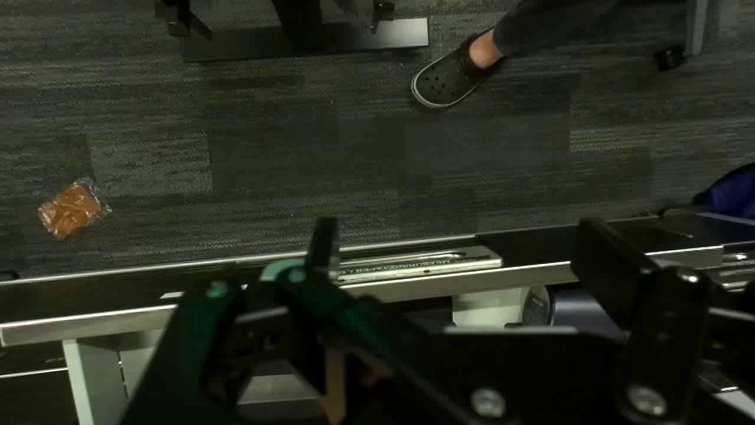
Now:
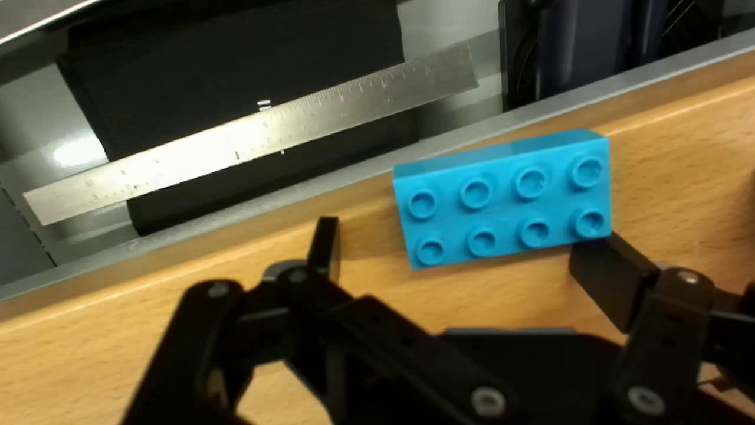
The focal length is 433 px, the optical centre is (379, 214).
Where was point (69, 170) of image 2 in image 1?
hidden
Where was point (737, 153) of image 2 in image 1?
out of view
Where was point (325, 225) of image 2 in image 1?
on the gripper
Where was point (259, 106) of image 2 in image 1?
hidden
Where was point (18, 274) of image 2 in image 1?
out of view
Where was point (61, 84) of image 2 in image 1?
hidden
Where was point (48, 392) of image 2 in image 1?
out of view
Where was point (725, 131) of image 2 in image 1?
out of view
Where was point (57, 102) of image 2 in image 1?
hidden
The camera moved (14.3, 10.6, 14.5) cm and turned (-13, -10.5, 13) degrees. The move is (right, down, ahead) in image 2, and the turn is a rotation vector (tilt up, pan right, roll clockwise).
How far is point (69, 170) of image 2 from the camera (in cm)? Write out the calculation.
Match in image 1: hidden, so can't triangulate
Depth by eye ≈ 30.9 cm
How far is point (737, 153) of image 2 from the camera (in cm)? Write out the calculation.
Match in image 1: out of view, so can't triangulate
Depth by eye ≈ 14.5 cm
